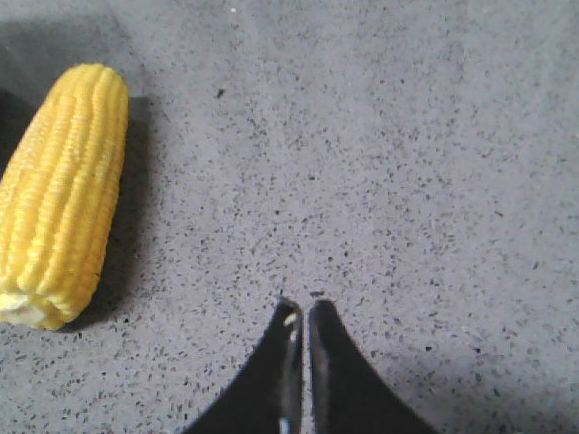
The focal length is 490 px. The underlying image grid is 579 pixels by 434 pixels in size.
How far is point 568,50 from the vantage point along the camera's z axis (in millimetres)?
276

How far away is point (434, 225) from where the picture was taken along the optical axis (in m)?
0.22

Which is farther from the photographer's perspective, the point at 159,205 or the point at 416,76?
the point at 416,76

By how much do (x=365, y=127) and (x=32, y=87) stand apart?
24.3cm

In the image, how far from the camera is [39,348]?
22.4 centimetres

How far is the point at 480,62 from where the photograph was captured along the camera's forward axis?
0.931ft

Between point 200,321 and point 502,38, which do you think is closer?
point 200,321

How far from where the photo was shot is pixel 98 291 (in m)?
0.24

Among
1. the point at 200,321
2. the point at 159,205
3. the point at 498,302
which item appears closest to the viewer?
the point at 498,302

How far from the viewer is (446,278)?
20.7 centimetres

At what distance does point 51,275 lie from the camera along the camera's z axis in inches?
7.86

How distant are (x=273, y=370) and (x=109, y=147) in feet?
0.66

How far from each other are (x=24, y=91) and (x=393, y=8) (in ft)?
0.87

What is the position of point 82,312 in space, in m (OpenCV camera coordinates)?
(-0.095, 0.044, 0.231)

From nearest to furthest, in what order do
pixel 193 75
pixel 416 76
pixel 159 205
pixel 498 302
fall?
pixel 498 302 → pixel 159 205 → pixel 416 76 → pixel 193 75

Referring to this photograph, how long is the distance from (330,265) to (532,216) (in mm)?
92

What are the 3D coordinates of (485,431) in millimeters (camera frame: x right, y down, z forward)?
(68, 74, 171)

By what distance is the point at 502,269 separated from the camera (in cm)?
20.4

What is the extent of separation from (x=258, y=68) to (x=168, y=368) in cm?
19.8

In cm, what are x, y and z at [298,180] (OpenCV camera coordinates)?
(0.5, -1.9, 25.5)

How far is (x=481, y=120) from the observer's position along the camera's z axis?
256mm

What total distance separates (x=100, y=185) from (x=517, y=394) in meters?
0.20

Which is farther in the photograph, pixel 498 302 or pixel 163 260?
pixel 163 260
